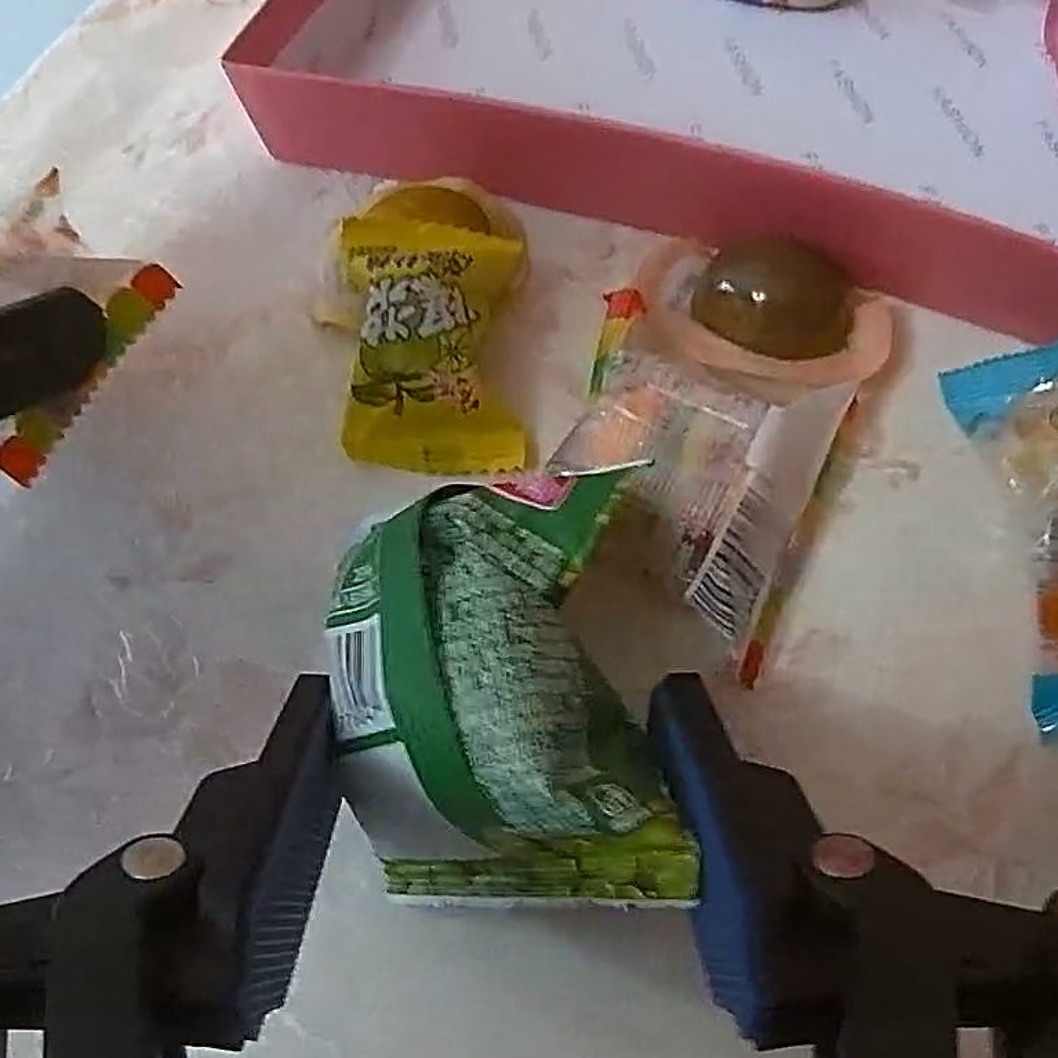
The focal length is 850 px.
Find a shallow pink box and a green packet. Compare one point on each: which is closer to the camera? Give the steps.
Shallow pink box: at (488, 21), depth: about 20.3 cm
Green packet: at (497, 769), depth: about 9.2 cm
Comparison: 9.2 < 20.3
Answer: green packet
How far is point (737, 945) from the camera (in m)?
0.070
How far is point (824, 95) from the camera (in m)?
0.171
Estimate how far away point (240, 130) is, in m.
0.206
